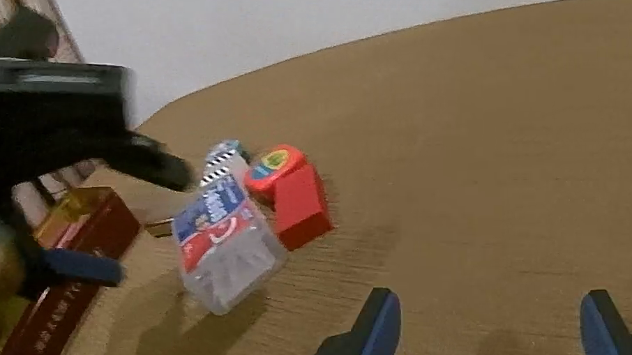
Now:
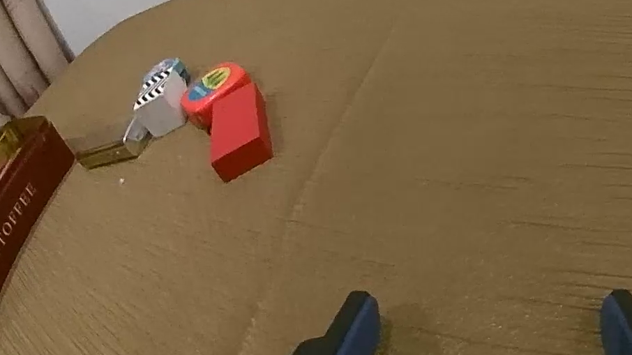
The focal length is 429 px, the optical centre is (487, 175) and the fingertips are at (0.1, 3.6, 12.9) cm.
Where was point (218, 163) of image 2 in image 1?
[283, 234]
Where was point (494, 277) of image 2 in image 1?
[517, 317]
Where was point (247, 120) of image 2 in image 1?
[308, 196]
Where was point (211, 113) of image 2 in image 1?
[274, 191]
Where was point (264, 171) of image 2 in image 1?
[325, 241]
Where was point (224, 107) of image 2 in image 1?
[286, 185]
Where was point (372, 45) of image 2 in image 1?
[413, 125]
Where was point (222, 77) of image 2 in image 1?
[281, 159]
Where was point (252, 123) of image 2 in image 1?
[313, 199]
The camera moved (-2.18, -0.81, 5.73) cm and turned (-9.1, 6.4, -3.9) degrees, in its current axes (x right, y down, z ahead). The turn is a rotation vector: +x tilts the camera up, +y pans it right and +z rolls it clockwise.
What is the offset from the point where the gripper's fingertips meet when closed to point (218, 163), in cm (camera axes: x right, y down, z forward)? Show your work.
Match in image 1: (283, 234)
Lens distortion: too large to triangulate
Depth by eye ≈ 18.0 cm
Right of the camera ≈ -13.2 cm
Down from the camera ≈ -0.6 cm
Offset = (right, down, depth) − fingertips = (-13.2, -0.6, 18.0) − (0.1, 3.6, 12.9) = (-13.3, -4.2, 5.1) cm
Between the fingers? no
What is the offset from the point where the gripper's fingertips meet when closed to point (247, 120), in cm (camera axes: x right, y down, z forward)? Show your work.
Match in image 1: (308, 196)
Lens distortion: too large to triangulate
Depth by eye ≈ 19.3 cm
Right of the camera ≈ -12.2 cm
Down from the camera ≈ -2.8 cm
Offset = (right, down, depth) − fingertips = (-12.2, -2.8, 19.3) − (0.1, 3.6, 12.9) = (-12.3, -6.4, 6.4) cm
Between the fingers? no
